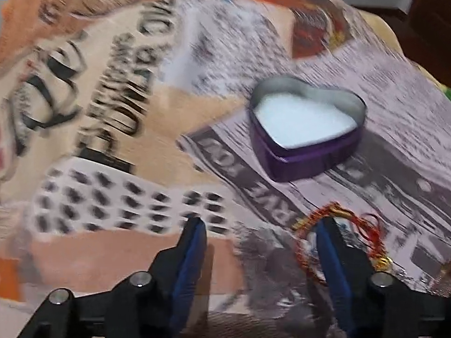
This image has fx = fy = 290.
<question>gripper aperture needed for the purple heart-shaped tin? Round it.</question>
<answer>9 centimetres</answer>
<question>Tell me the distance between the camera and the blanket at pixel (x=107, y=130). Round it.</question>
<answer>18 centimetres</answer>
